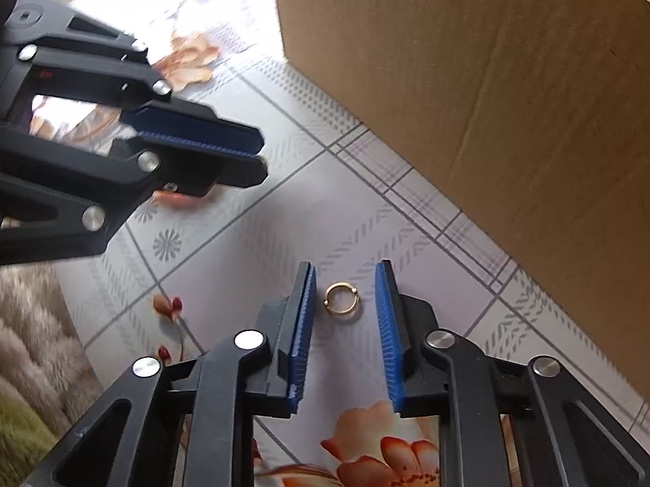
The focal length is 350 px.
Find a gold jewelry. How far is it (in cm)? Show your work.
Position in the image: (338, 285)
Endpoints: (339, 316), (344, 282)
Apparent span = sqrt((344 - 339)^2 + (316 - 282)^2) = 34 px
True span: about 1.4 cm
Depth = focal length * true span / apparent span = 350 * 1.4 / 34 = 14.4 cm
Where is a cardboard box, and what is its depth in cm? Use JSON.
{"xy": [563, 80], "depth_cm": 7.1}
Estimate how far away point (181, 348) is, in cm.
12.2
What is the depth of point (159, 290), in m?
0.134
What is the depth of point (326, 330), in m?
0.128
